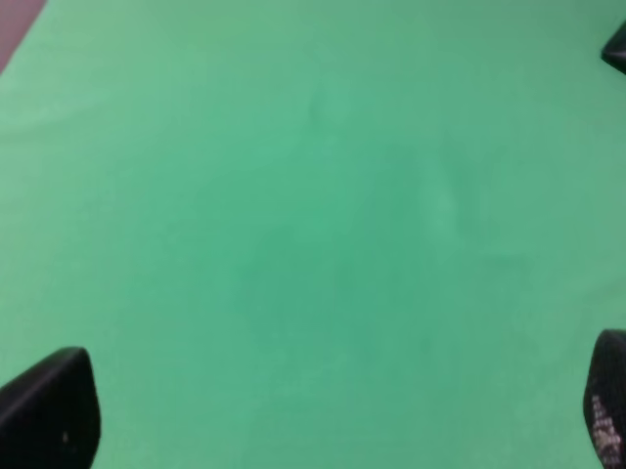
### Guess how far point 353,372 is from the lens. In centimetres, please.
34.6 centimetres

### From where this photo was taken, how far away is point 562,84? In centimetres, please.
48.6 centimetres

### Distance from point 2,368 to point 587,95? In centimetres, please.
45.9 centimetres

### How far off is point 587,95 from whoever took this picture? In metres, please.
0.484 metres

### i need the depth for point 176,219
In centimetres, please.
37.8 centimetres

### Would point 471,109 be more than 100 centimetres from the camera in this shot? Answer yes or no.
no

